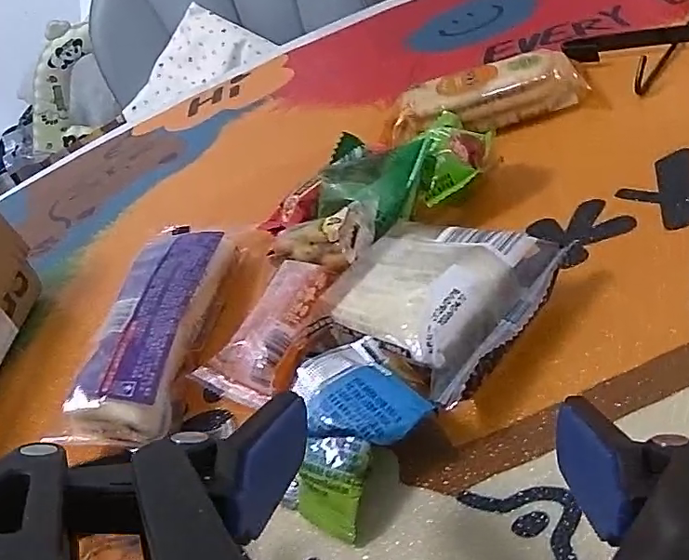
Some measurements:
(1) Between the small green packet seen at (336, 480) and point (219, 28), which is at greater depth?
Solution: Point (219, 28).
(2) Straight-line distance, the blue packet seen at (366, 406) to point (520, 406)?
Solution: Approximately 4.7 centimetres.
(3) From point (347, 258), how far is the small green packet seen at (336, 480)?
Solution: Approximately 9.0 centimetres.
